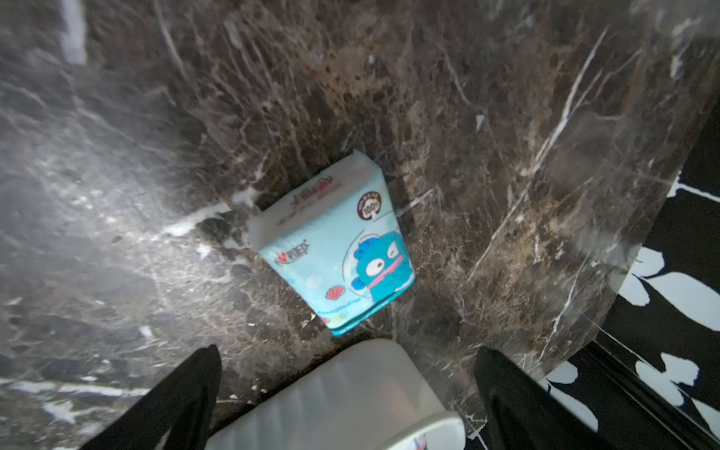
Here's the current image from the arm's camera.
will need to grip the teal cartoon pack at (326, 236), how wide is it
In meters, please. It measures about 0.049 meters.
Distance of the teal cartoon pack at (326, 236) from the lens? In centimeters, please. Maybe 9.1 centimeters.
